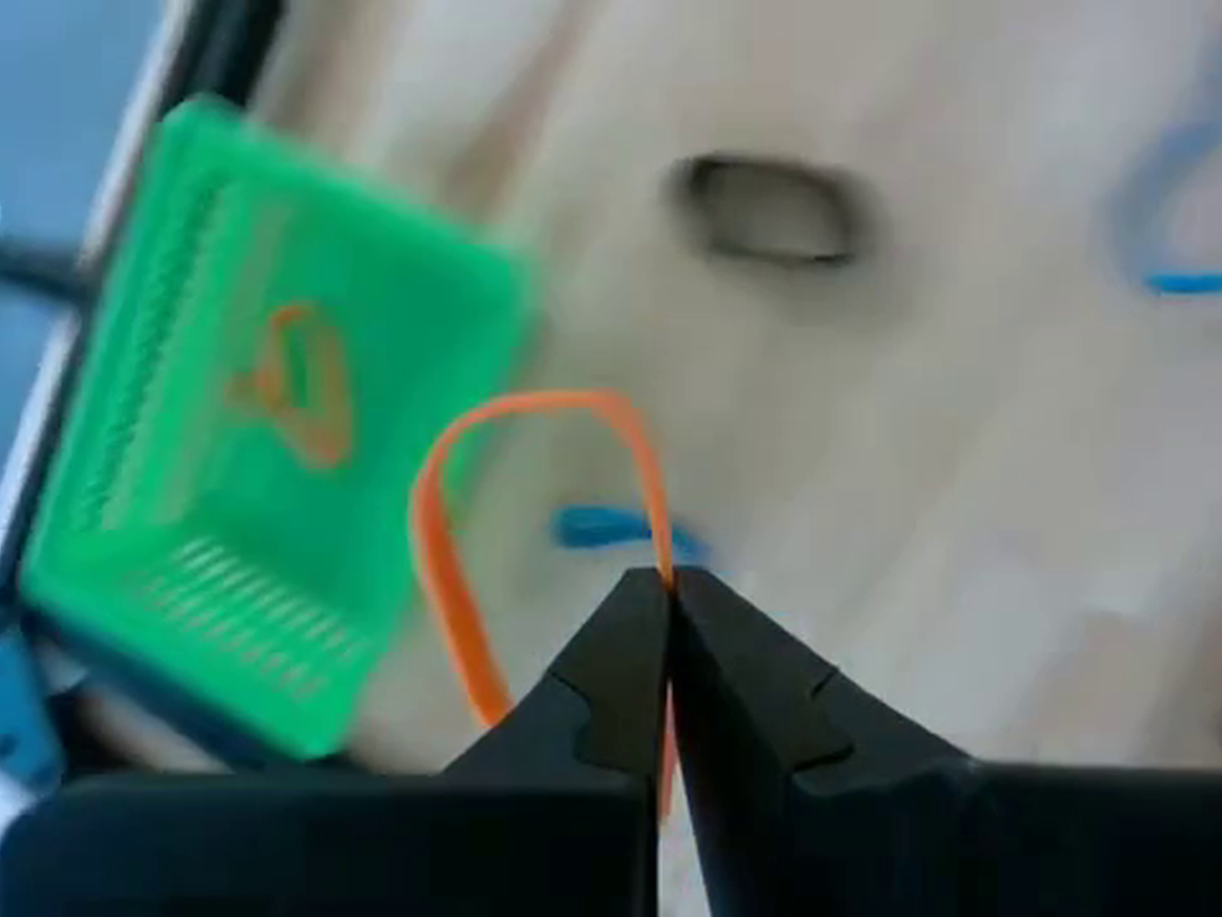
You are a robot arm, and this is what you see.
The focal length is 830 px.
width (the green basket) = 4.0 in
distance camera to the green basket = 11.6 in
